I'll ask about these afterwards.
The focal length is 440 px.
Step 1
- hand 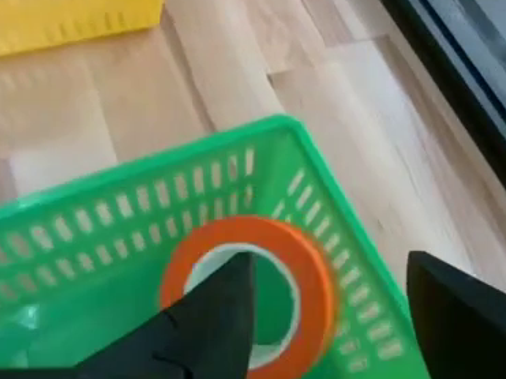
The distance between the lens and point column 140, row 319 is 18.2 centimeters.
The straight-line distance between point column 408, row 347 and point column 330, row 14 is 20.9 centimeters.
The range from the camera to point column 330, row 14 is 27.4 centimeters.
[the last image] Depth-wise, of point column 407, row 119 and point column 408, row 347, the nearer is point column 408, row 347.
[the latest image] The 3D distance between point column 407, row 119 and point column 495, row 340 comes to 19.1 centimeters.
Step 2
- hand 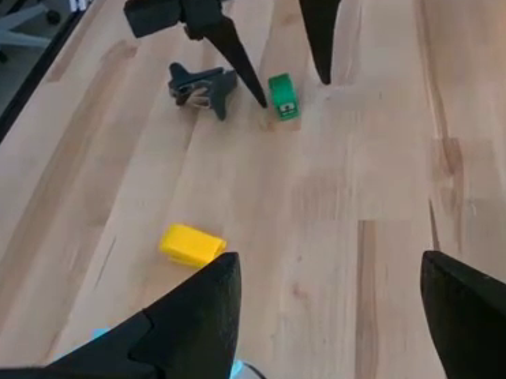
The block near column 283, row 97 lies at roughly 33.2 centimeters from the camera.
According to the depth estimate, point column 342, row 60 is 36.6 centimeters from the camera.
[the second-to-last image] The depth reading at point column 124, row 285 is 18.7 centimeters.
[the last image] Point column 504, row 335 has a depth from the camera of 7.2 centimeters.
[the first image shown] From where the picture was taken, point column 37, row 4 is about 21.0 centimeters away.
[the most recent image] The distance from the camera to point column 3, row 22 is 233.3 centimeters.
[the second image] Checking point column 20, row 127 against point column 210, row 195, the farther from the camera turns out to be point column 20, row 127.
